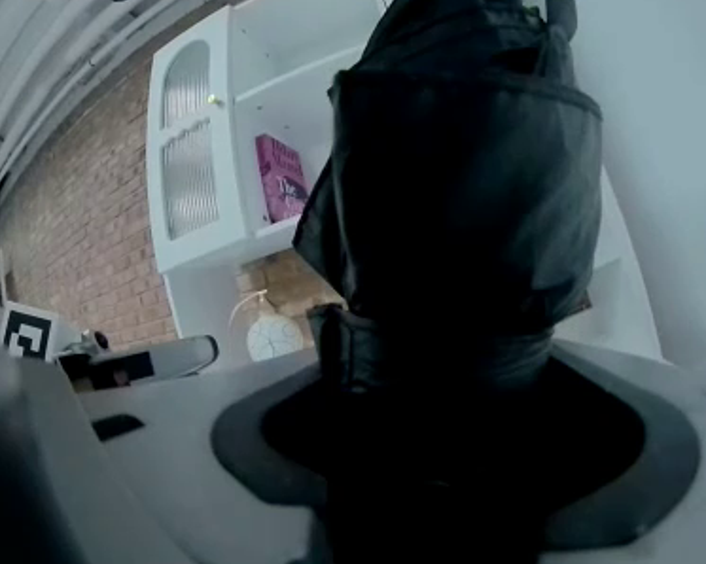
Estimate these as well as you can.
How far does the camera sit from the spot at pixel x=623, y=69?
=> 0.304 metres or so.
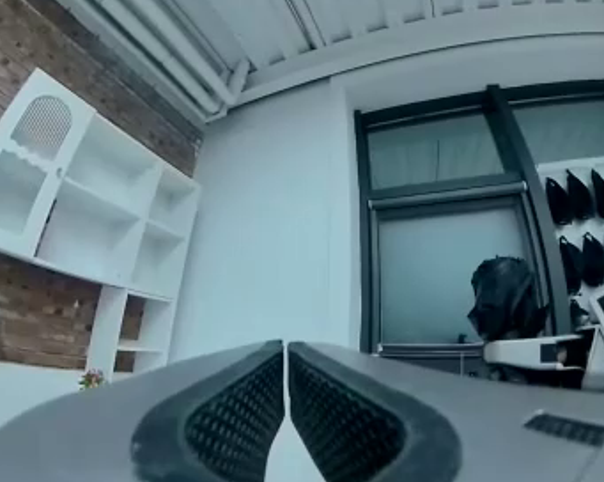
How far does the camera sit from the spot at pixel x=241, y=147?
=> 1.805 metres or so.
